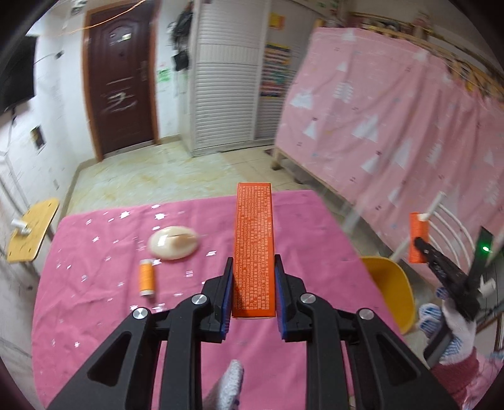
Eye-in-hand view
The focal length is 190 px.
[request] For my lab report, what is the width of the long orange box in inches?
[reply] About 0.9 inches
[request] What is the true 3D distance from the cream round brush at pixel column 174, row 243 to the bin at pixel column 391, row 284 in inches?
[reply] About 22.5 inches
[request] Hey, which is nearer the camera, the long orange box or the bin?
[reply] The long orange box
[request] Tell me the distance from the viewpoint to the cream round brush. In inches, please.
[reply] About 10.5 inches
